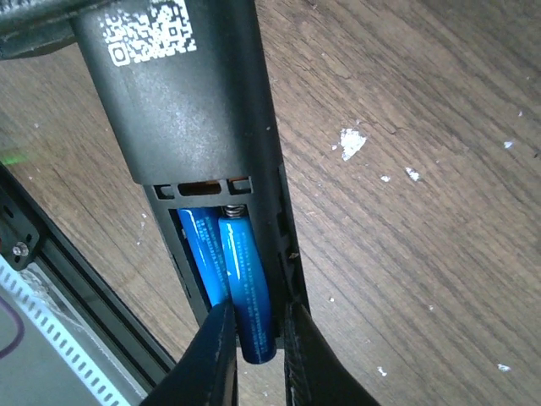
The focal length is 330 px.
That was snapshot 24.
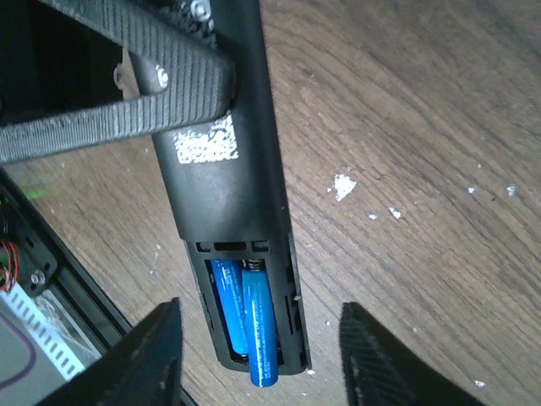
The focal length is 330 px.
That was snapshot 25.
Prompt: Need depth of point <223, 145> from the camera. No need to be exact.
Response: The depth is 9cm.

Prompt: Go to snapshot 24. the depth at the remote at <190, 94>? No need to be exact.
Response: It's 6cm away.

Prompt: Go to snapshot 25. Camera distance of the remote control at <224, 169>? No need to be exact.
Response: Roughly 10cm from the viewpoint.

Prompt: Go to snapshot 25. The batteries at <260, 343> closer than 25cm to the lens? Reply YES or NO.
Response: YES.

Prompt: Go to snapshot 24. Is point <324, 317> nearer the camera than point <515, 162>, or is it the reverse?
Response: Point <515, 162> is closer to the camera.

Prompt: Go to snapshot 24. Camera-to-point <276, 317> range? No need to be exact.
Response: 9cm.

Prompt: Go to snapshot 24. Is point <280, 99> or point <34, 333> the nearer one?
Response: The nearer one is point <280, 99>.

